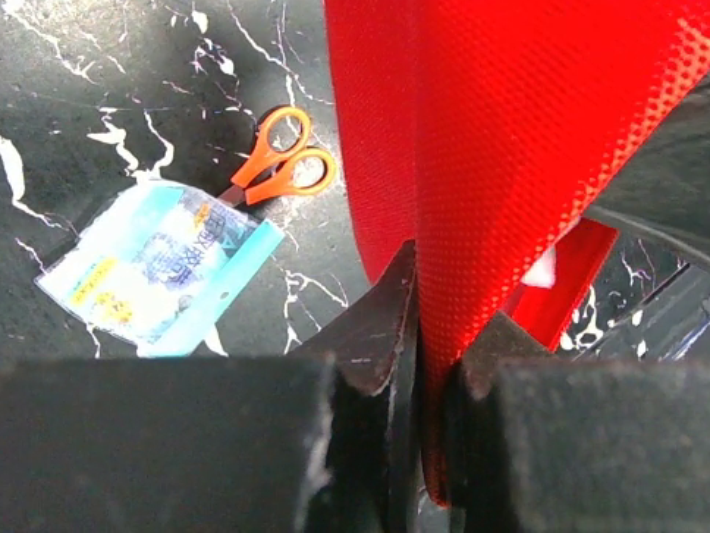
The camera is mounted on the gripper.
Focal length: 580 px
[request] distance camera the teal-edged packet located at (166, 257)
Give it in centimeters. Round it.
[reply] 25
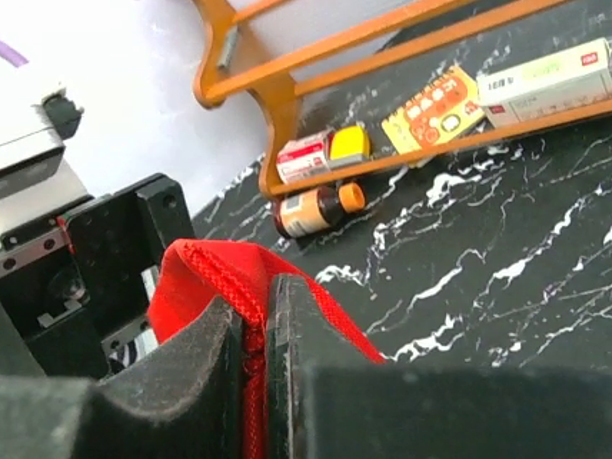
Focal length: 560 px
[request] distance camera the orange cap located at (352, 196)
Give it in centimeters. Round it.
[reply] 60
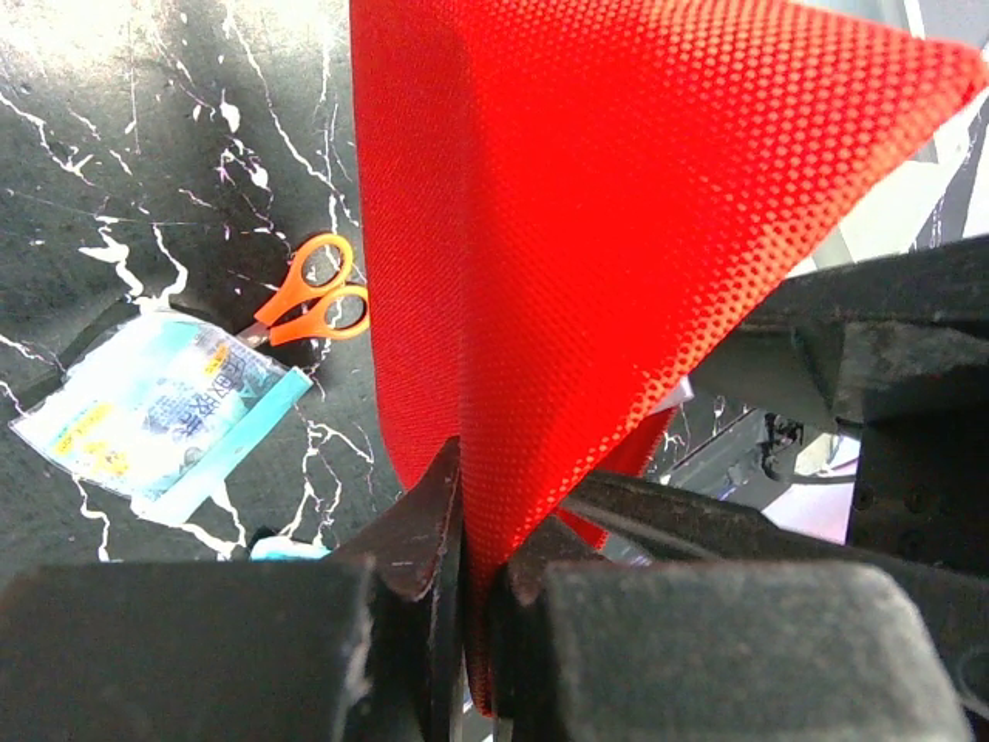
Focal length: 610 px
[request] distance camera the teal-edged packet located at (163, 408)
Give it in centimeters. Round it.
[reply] 21
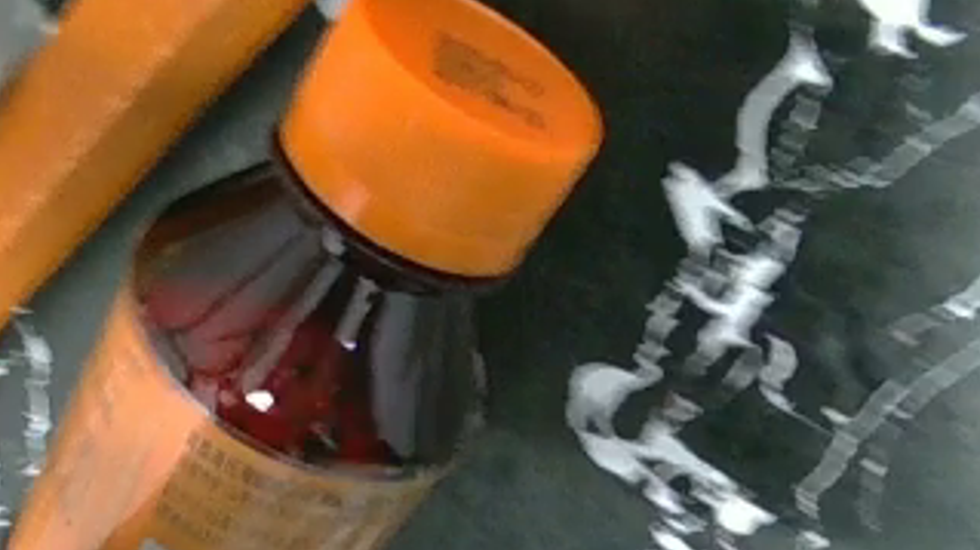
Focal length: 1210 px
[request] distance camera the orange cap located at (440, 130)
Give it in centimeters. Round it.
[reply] 11
